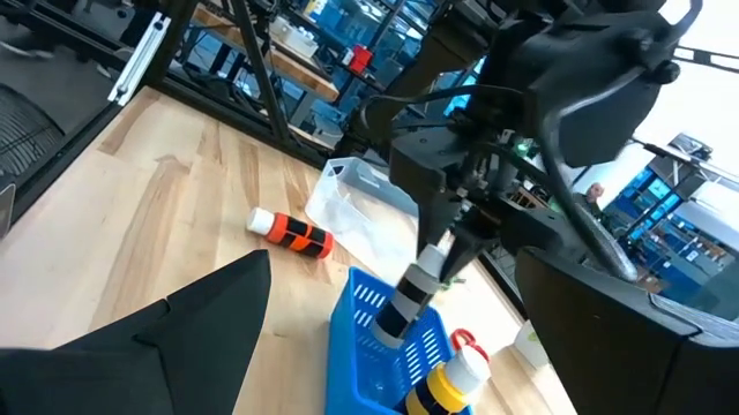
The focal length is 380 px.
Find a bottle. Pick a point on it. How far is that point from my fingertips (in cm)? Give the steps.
Where the fingertips would meet: at (404, 268), depth ~ 10.9 cm
Bottle: at (289, 232), depth ~ 41.7 cm
Ahead = object depth - fingertip depth = 41.7 - 10.9 = 30.8 cm
Right of the fingertips ~ -9.7 cm
Down from the fingertips ~ 1.2 cm
Total distance = sqrt(ahead**2 + right**2 + down**2) = sqrt(30.8**2 + (-9.7)**2 + 1.2**2) = 32.3 cm
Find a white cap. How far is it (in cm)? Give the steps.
Pixel: (465, 369)
Opposite edges: (452, 385), (482, 355)
Span in pixels = sqrt((482 - 452)**2 + (385 - 355)**2) = 42 px
Physical span ~ 3.1 cm
Distance = focal length * physical span / span in pixels = 380 * 3.1 / 42 = 28.0 cm
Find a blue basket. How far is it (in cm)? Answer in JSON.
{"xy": [375, 372], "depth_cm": 35.2}
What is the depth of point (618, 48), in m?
0.183
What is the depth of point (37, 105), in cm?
83.9
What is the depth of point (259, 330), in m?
0.097
